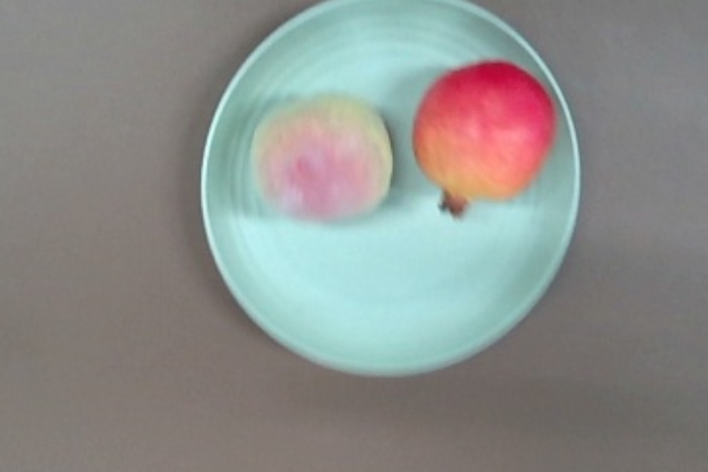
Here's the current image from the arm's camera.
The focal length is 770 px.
Q: If both sat the same distance from one lamp, which of the green plate at (399, 291) or the peach at (320, 149) would cast the larger shadow?
A: the green plate
Q: Would a sticker reading 'bigger of the pair' be misplaced if it went on the peach at (320, 149) rather than the green plate at (399, 291)?
A: yes
